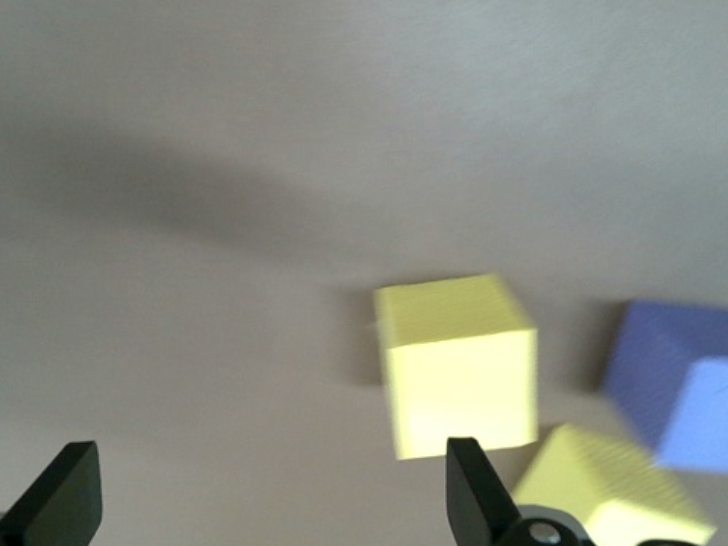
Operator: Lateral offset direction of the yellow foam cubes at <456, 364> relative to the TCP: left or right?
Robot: My answer: right.
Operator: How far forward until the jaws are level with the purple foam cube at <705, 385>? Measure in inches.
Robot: The purple foam cube at <705, 385>: 4.1 in.
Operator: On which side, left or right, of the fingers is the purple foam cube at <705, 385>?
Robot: Should be right.
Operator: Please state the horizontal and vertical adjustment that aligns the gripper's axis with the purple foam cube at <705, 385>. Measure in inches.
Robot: Go 7.7 in right and 0.9 in down.
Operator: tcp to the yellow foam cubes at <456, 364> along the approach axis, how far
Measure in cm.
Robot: Around 9.7 cm forward.
